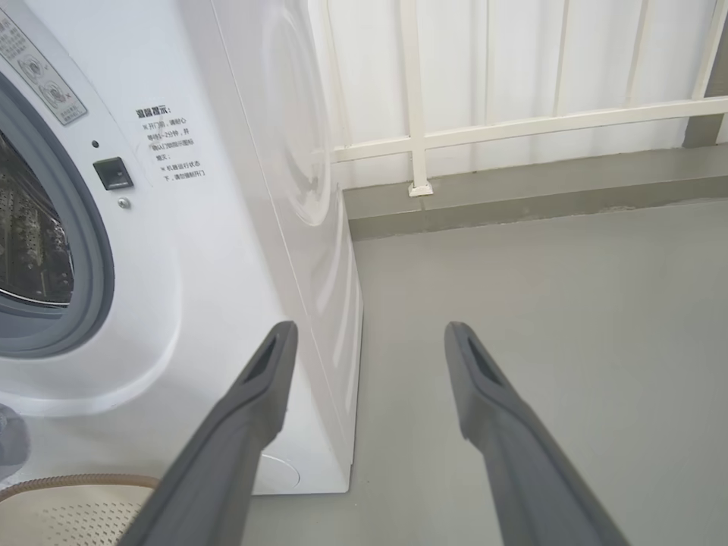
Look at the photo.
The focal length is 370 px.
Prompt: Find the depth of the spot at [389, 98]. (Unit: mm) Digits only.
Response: 972

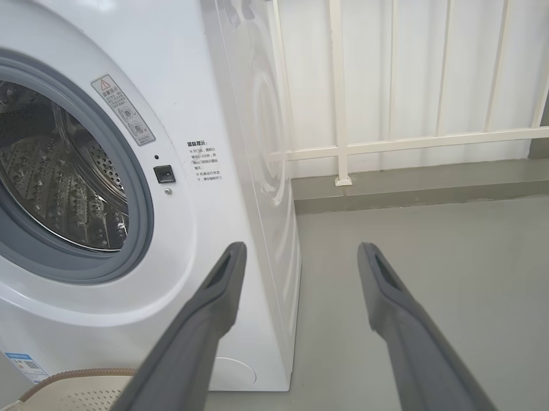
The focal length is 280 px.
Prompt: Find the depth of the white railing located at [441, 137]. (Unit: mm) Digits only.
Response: 1003

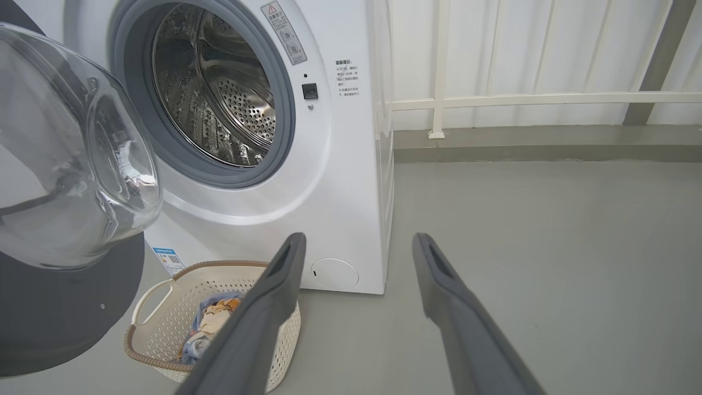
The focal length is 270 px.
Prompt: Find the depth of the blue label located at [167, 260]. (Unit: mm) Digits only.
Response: 660

